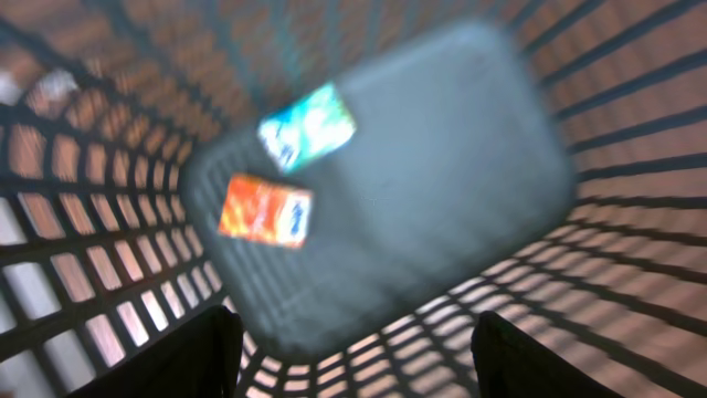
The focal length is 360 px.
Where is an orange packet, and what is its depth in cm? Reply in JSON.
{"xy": [266, 208], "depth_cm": 31.7}
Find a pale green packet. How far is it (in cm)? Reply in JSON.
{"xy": [307, 128], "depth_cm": 32.3}
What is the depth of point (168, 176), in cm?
30.7
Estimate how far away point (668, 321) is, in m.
0.189
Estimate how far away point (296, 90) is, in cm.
32.0
